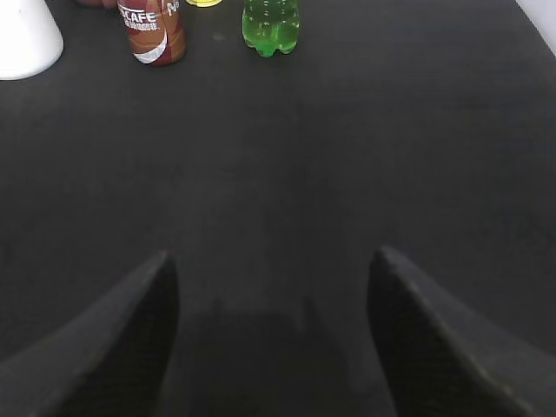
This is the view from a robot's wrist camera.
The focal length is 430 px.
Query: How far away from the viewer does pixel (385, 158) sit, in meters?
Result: 0.350 meters
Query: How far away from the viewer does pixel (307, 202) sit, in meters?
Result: 0.325 meters
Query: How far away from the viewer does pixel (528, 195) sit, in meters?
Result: 0.326 meters
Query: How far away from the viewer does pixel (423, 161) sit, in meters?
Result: 0.347 meters
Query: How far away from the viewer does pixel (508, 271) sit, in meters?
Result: 0.291 meters
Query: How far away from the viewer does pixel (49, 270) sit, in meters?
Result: 0.295 meters
